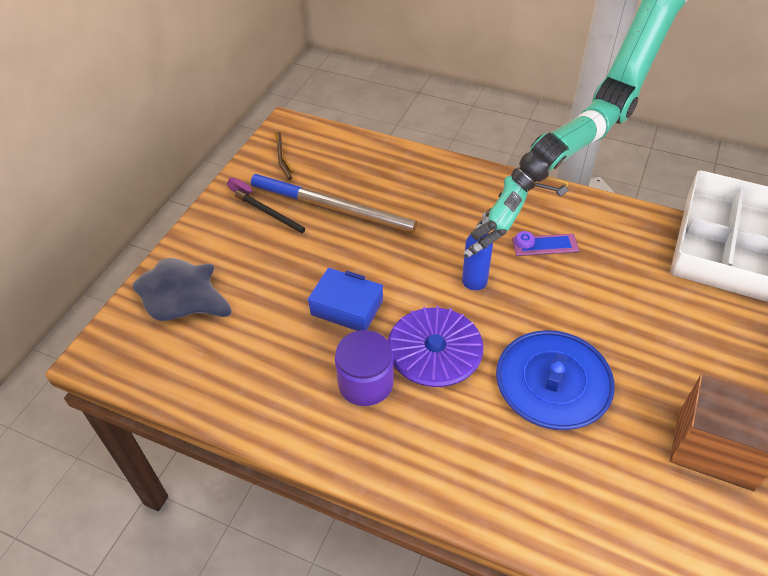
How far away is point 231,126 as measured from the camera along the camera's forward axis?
140.25 inches

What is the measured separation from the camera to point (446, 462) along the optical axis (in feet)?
5.239

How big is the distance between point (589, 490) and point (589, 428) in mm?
153

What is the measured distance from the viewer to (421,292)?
1.916m

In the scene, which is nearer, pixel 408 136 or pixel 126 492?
pixel 126 492

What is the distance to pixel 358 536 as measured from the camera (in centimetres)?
224.1

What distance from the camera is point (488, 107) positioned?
3665 millimetres

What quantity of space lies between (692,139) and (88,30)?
107.16 inches

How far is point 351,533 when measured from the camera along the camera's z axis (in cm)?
224.7

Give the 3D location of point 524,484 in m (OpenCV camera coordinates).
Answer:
(0.307, 0.430, 1.560)

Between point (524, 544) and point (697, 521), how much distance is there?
1.219 feet

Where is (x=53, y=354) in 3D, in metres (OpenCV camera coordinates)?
(-1.255, 0.253, 2.711)

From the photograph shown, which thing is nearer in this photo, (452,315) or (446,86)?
(452,315)

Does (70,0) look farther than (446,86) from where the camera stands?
No

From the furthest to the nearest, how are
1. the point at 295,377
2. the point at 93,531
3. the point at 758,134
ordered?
the point at 758,134, the point at 93,531, the point at 295,377

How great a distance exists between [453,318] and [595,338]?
36.2 centimetres

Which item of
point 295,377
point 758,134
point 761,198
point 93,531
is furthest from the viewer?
point 758,134

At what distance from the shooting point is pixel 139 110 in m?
2.883

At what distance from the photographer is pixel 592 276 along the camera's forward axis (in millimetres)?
1943

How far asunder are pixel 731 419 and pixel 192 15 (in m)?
2.596

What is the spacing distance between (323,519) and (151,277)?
95.1 centimetres

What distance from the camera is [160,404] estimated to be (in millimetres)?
1706

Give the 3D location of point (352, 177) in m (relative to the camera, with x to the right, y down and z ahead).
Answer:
(-0.098, -0.344, 2.220)
